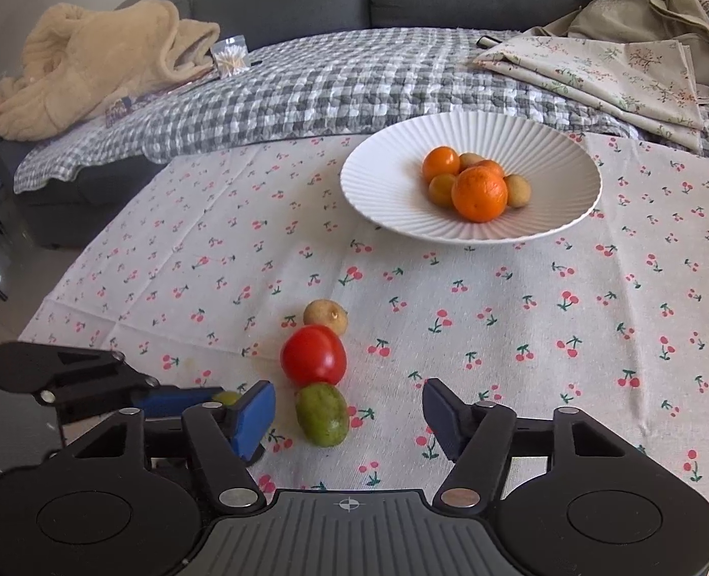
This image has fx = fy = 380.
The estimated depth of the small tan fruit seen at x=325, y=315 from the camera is 9 inches.
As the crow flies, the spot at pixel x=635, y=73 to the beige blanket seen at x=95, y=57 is 53 inches.
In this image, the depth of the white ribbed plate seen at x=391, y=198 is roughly 12 inches.
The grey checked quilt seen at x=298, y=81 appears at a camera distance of 19 inches.
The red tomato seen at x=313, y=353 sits 8 inches from the camera.
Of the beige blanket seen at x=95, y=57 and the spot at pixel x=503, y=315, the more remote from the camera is the beige blanket seen at x=95, y=57.
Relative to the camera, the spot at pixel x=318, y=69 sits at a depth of 19 inches.
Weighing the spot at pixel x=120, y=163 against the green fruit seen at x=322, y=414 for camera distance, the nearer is the green fruit seen at x=322, y=414.
